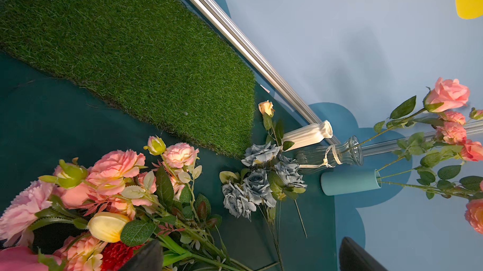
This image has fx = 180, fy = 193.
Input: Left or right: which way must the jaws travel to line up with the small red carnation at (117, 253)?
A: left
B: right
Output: A: left
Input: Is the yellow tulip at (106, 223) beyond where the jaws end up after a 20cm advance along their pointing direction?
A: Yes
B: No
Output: B: No
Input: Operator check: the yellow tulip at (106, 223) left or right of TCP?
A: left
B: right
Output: A: left
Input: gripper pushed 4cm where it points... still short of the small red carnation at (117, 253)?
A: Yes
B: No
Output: A: Yes
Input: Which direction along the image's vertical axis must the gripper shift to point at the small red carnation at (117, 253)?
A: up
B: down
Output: B: down
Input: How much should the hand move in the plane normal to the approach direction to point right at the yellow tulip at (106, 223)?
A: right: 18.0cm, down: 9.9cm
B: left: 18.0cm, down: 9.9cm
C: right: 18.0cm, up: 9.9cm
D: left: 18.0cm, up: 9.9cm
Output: B: left: 18.0cm, down: 9.9cm
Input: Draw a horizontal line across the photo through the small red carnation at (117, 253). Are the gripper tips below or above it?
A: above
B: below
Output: A: above
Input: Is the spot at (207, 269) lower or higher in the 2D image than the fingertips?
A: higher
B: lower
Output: B: lower
